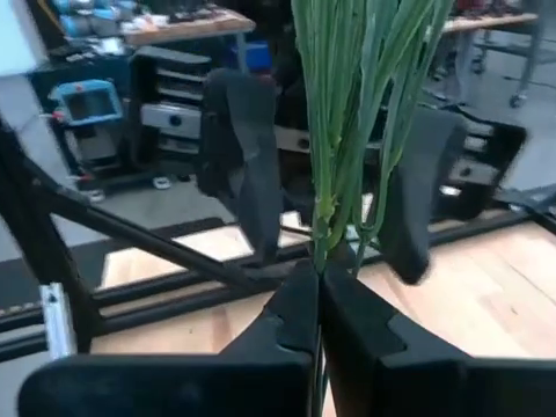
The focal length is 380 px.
**Which has more distance from the camera: the spot at pixel (189, 257) or the spot at pixel (497, 200)?**
The spot at pixel (497, 200)

**Which has more distance from the camera: the spot at pixel (460, 124) or the spot at pixel (440, 270)?**
The spot at pixel (440, 270)

**Which has more distance from the camera: the spot at pixel (529, 282) or the spot at pixel (478, 345)?**
The spot at pixel (529, 282)

**Checking: how far is the spot at pixel (496, 307) from my camera right now? A rough figure will do. Say it as you would aloud.**
Forty-nine centimetres

**Measure the spot at pixel (460, 124) to the spot at pixel (497, 200), straight line. A rough figure will do. Say it as you would aloud.**
Sixty centimetres

**Checking: how far is the spot at pixel (189, 257) from the spot at pixel (529, 282)? A rough figure will do. Say it as you would aloud.**
Forty-eight centimetres

**Give the 3D distance separating the spot at pixel (440, 270) and the spot at pixel (478, 345). A rough figure will do. Say it as you would aloud.**
Thirteen centimetres

